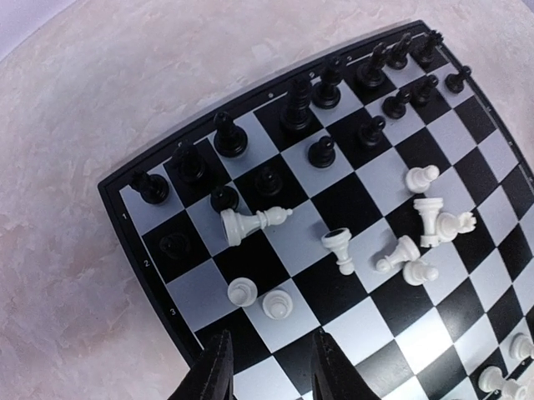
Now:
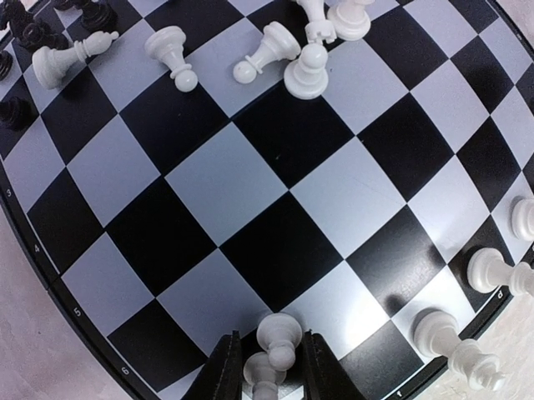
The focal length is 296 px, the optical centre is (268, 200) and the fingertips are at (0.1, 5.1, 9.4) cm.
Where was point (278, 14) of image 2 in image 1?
[403, 215]
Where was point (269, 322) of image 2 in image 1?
out of view
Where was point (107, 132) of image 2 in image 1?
[280, 290]
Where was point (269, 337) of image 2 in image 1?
out of view
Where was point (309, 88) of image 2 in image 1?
[417, 282]
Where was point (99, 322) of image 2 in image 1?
out of view
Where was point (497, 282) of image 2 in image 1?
[494, 387]
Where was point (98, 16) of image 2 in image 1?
[274, 189]
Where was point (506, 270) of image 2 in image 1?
[501, 381]
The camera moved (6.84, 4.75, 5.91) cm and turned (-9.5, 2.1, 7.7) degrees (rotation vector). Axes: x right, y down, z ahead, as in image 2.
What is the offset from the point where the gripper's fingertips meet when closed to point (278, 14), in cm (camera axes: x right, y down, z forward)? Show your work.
In image 1: (403, 215)
Lens distortion: too large to triangulate
Estimated depth ≈ 10.3 cm
Right of the camera ≈ 0.4 cm
Down from the camera ≈ -7.5 cm
Offset = (right, down, depth) - fingertips = (0.4, -7.5, 10.3) - (0.1, 5.1, 9.4) = (0.3, -12.6, 0.9) cm
Would the fingertips close on that exact spot? no
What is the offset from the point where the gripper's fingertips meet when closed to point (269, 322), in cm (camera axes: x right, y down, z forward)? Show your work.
In image 1: out of view, so can't triangulate
Estimated depth ≈ 9.5 cm
Right of the camera ≈ 0.1 cm
Down from the camera ≈ 4.2 cm
Offset = (right, down, depth) - fingertips = (0.1, 4.2, 9.5) - (0.1, 5.1, 9.4) = (0.0, -0.9, 0.1) cm
Would the fingertips close on that exact spot? yes
